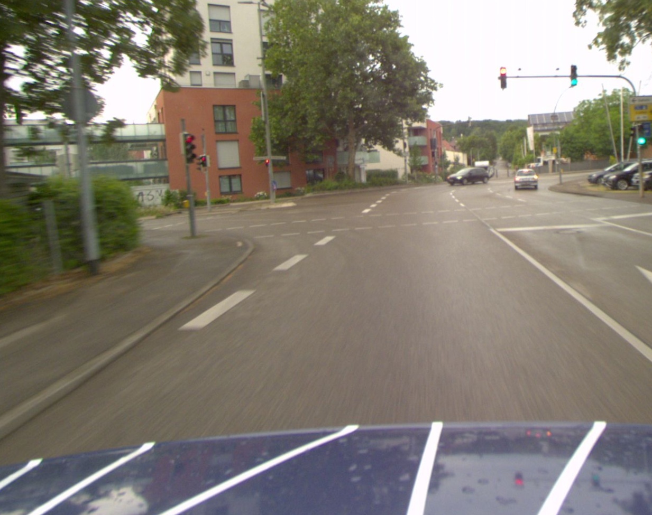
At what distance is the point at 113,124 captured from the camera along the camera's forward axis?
1158 cm

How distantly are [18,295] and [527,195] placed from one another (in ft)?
77.7

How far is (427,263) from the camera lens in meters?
8.84

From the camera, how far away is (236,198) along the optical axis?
42.1 metres

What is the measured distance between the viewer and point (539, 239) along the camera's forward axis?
10.8m

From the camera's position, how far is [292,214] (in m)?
22.0

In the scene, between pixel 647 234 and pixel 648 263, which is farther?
pixel 647 234

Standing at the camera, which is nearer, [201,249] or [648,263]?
[648,263]

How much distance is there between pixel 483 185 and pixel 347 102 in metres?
13.9

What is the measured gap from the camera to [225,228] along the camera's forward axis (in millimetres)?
18568

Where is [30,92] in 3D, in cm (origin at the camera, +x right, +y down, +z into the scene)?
(-556, -329, 1056)

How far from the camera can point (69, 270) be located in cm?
917

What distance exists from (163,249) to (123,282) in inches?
153

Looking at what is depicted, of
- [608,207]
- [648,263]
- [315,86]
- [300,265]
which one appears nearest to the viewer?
[648,263]

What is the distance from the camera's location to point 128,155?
39729mm

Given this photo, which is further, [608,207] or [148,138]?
[148,138]

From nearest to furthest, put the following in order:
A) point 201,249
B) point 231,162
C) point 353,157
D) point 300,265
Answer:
point 300,265
point 201,249
point 353,157
point 231,162

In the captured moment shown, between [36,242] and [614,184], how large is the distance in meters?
24.8

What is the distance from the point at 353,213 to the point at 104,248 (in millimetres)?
11622

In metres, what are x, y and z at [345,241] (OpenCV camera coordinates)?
(0.58, -0.42, 12.60)

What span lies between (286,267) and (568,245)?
5.83m

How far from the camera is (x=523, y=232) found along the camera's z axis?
40.2 ft

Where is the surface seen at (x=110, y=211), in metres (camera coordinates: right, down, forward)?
(-4.30, -1.06, 11.30)
